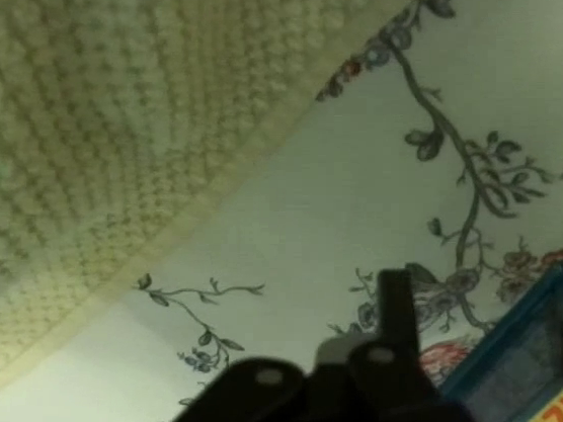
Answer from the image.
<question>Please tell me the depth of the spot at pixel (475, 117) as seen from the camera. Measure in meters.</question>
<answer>The range from the camera to the spot at pixel (475, 117) is 0.162 m.</answer>
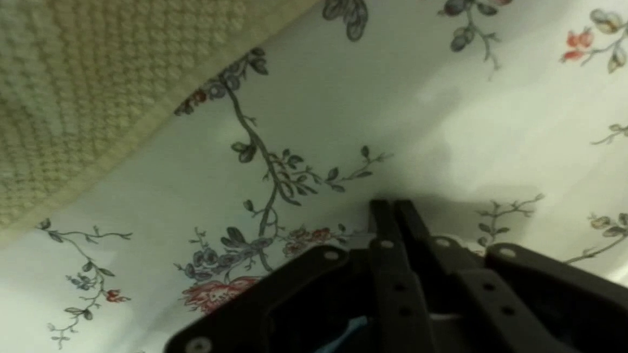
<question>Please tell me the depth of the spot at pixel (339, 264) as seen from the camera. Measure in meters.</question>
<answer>The range from the camera to the spot at pixel (339, 264) is 0.114 m.</answer>
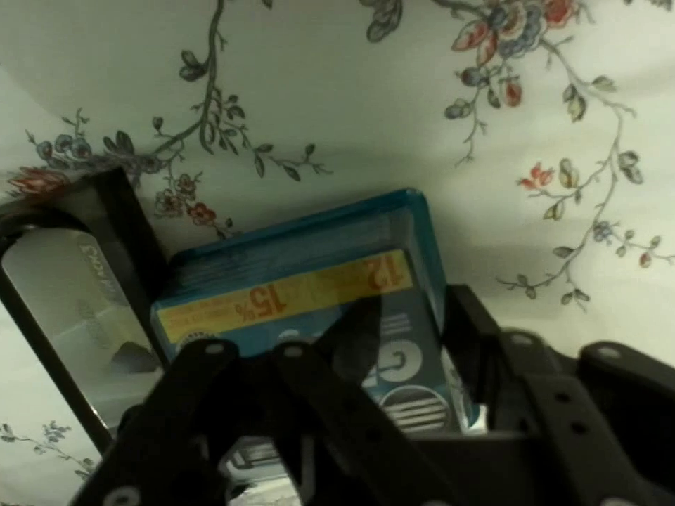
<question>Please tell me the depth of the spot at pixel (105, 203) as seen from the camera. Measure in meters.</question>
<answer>The range from the camera to the spot at pixel (105, 203) is 0.164 m.</answer>
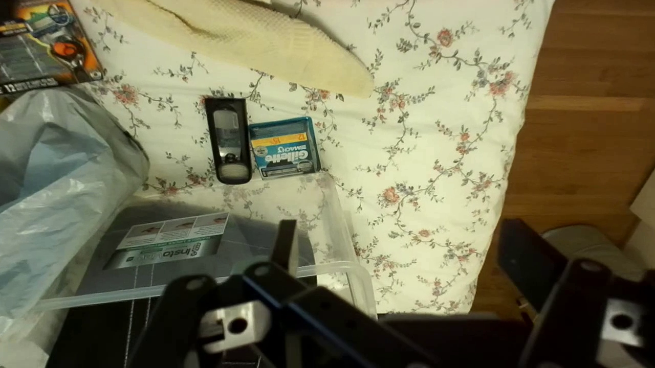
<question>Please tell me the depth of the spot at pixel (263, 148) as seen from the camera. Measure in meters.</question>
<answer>The range from the camera to the spot at pixel (263, 148) is 0.585 m.</answer>
